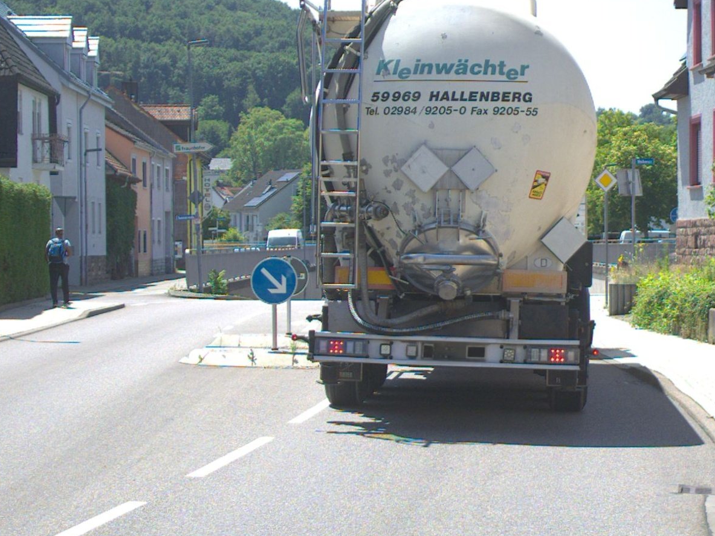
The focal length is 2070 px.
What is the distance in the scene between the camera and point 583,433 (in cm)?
1771

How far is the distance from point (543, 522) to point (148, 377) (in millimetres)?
12481

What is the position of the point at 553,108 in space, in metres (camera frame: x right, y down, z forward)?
(1.63, -1.32, 17.19)

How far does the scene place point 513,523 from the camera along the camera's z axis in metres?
11.7

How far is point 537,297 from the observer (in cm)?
1770

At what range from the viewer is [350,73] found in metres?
17.4

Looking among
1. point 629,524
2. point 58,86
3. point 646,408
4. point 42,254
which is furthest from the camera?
point 58,86

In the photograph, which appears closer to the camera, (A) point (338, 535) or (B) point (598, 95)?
(A) point (338, 535)

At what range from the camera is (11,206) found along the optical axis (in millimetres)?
41643

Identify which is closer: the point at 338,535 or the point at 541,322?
the point at 338,535

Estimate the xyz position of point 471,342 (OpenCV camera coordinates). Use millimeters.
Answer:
(935, 606, 17054)

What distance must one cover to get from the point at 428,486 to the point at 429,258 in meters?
3.49

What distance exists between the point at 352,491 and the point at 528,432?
15.6 feet

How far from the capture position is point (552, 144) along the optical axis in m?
17.2

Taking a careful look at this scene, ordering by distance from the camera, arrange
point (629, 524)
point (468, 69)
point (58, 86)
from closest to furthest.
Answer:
1. point (629, 524)
2. point (468, 69)
3. point (58, 86)

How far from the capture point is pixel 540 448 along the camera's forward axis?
53.9ft

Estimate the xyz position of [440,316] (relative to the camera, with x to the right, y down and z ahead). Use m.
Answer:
(0.70, 0.41, 17.40)

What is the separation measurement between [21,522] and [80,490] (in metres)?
1.53

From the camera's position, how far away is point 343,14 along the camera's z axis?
17.6 meters

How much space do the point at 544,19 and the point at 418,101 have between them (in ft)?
4.30

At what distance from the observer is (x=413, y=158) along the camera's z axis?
1720 centimetres

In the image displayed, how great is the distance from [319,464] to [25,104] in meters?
51.6

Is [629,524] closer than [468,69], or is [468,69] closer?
[629,524]
